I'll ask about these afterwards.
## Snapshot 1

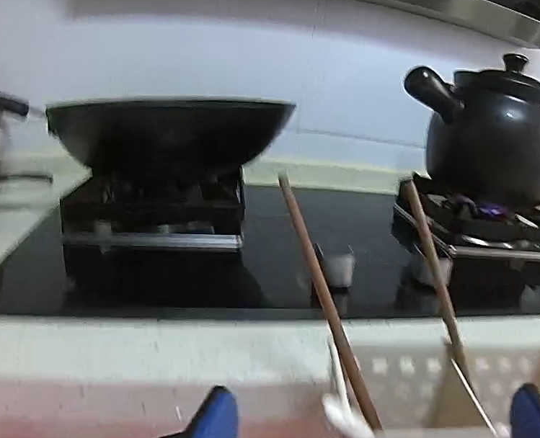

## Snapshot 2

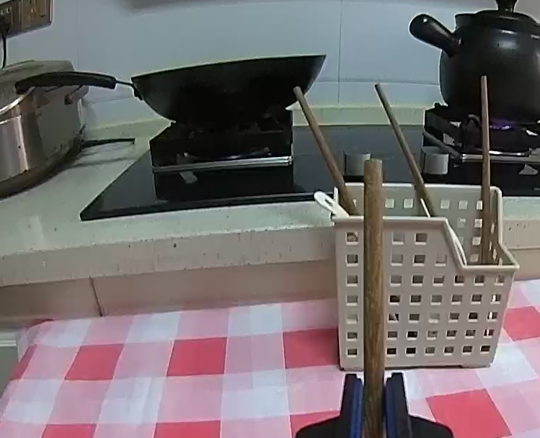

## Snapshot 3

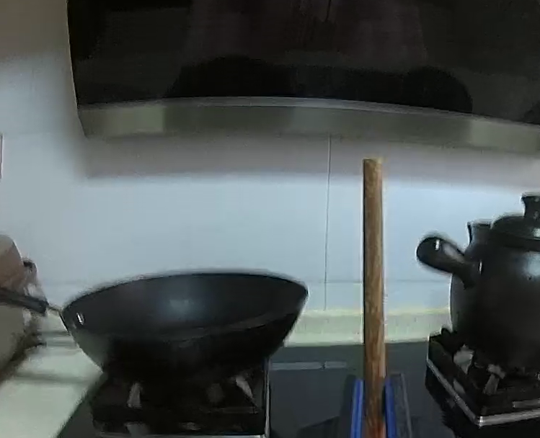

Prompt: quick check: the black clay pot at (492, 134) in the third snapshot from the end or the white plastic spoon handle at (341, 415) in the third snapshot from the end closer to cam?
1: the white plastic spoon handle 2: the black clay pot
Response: 1

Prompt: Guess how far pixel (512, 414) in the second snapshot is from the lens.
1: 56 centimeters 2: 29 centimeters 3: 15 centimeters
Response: 2

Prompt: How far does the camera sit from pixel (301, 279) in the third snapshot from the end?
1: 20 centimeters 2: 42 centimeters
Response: 2

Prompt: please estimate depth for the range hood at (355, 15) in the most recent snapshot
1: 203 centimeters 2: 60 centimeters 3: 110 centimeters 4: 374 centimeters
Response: 2

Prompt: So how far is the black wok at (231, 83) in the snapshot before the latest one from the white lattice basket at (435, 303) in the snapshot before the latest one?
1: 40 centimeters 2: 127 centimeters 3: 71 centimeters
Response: 1

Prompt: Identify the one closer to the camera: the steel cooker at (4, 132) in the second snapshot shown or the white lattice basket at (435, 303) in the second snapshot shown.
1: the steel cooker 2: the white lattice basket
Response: 2

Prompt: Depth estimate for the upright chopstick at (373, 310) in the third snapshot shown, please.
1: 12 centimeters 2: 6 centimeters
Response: 1

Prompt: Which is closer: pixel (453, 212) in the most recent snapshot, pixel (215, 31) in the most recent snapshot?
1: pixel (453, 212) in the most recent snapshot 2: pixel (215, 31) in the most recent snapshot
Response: 2

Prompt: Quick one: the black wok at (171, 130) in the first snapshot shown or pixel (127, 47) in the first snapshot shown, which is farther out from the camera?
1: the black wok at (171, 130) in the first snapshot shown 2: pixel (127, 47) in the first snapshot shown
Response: 2

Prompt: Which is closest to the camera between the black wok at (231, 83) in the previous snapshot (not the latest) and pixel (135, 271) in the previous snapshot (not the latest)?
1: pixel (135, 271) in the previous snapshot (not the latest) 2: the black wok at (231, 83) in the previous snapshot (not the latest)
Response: 1

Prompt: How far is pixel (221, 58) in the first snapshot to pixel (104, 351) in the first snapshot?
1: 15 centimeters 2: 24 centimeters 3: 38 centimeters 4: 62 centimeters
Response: 4

